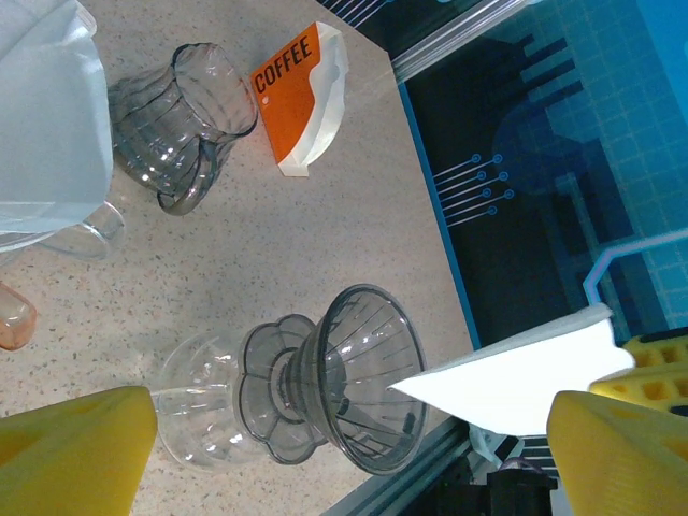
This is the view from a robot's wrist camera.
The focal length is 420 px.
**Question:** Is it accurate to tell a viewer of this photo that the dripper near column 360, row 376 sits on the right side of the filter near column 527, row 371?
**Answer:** no

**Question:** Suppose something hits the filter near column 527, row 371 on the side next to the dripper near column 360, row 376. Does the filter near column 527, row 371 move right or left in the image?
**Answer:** right

